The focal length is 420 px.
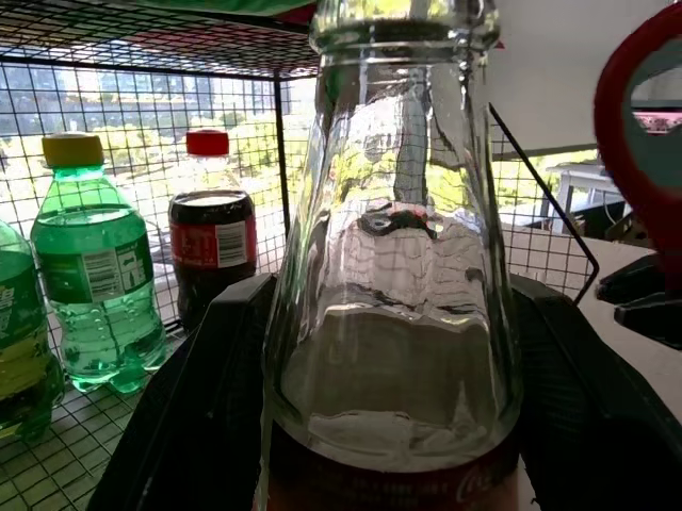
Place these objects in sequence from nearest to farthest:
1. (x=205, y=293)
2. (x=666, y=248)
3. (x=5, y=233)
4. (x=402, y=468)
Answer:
(x=402, y=468) < (x=666, y=248) < (x=5, y=233) < (x=205, y=293)

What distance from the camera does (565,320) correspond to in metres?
0.068

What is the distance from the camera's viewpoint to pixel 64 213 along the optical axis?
237 mm

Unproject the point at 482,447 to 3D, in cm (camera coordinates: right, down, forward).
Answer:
(2.1, 2.9, 6.3)

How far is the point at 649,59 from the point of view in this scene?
91mm

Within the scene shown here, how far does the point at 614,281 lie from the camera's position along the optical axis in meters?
0.150

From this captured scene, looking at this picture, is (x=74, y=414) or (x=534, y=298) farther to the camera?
(x=74, y=414)

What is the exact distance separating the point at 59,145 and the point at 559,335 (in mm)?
269

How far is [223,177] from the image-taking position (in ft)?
0.996

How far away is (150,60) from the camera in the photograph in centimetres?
28.5

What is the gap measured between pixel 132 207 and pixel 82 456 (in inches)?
5.91

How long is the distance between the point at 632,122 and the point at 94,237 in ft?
0.838

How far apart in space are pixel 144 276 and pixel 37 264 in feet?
0.191

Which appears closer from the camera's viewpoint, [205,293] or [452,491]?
[452,491]

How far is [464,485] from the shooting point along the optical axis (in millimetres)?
61

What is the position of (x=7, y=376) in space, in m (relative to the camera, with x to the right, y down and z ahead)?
(-0.175, 0.064, 0.214)

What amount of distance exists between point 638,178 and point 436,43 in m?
0.072

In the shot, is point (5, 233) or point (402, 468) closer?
point (402, 468)

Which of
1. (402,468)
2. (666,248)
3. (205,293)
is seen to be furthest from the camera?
(205,293)

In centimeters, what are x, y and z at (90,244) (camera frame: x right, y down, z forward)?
(-14.5, -0.6, 23.7)

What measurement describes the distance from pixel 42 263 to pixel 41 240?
14 millimetres

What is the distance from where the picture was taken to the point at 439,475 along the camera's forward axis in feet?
0.199

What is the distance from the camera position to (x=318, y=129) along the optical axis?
75mm
